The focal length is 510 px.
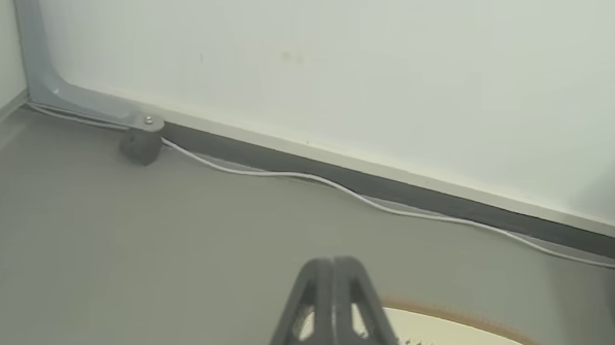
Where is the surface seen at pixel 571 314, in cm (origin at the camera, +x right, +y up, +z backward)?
(42.8, -22.8, -76.6)

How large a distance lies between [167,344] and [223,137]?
396 mm

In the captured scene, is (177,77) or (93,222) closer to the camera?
(93,222)

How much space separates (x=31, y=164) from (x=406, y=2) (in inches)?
24.17

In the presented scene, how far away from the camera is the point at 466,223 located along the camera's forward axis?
35.71 inches

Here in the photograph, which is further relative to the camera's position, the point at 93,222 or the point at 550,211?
the point at 550,211

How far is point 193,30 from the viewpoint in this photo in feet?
2.625

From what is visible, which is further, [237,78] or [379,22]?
[237,78]

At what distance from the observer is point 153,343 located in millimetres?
596

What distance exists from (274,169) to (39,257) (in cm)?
39.7

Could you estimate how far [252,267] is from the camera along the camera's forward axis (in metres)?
0.721

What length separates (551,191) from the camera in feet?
2.838

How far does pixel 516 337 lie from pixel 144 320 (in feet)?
1.429

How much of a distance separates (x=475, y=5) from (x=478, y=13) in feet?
0.041

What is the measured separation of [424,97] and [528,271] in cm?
34.9

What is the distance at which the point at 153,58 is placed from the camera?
839 mm

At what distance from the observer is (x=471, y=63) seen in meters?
0.757

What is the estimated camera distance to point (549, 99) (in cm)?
76.9

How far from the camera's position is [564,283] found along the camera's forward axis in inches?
32.58

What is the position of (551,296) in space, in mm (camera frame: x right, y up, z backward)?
(408, -204, -795)

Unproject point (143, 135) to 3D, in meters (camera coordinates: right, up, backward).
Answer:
(-0.260, 0.058, -0.847)
